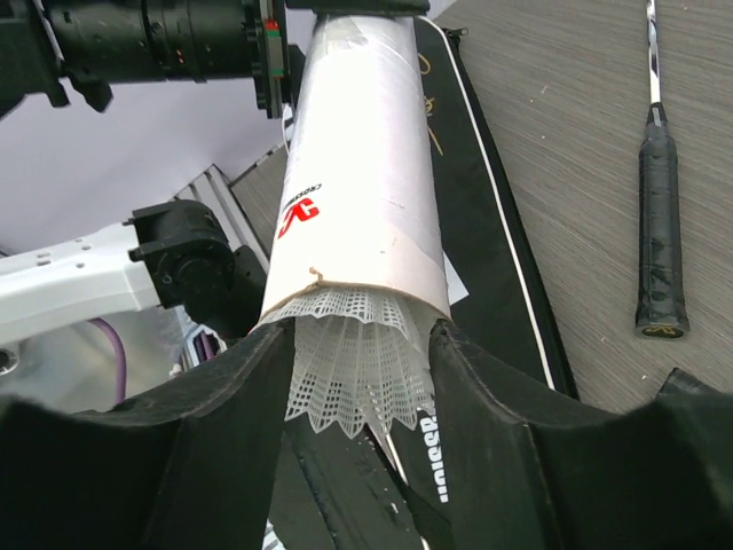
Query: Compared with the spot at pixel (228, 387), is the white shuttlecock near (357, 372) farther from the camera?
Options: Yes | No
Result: Yes
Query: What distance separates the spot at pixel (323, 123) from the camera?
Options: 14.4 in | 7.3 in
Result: 7.3 in
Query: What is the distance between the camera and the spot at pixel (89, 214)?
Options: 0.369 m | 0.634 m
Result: 0.634 m
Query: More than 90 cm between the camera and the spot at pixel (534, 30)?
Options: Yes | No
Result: No
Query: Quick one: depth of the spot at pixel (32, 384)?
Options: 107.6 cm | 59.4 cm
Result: 59.4 cm
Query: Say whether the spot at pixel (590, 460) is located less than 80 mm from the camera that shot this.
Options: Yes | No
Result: Yes
